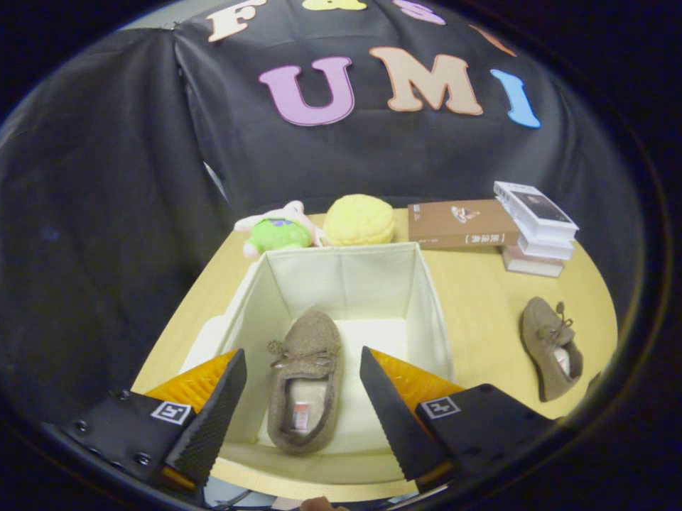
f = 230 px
1. Which is at less depth: the cream fabric storage box at pixel [433, 313] or the yellow plush at pixel [359, 220]?
The cream fabric storage box
2. distance camera the table at pixel [484, 298]
38.5 cm
3. For my depth test, please say which of the surface at [464, 250] and the surface at [293, 309] is the farther object.
The surface at [464, 250]
4. Which is the far one, the surface at [260, 311] or the brown book at pixel [459, 223]?
The brown book at pixel [459, 223]
5. How much more distant than the surface at [252, 395] is the surface at [204, 182]?
46.5 cm
6. Give the 3D distance separating the cream fabric storage box at pixel [433, 313] and the yellow plush at pixel [359, 220].
31.4 cm
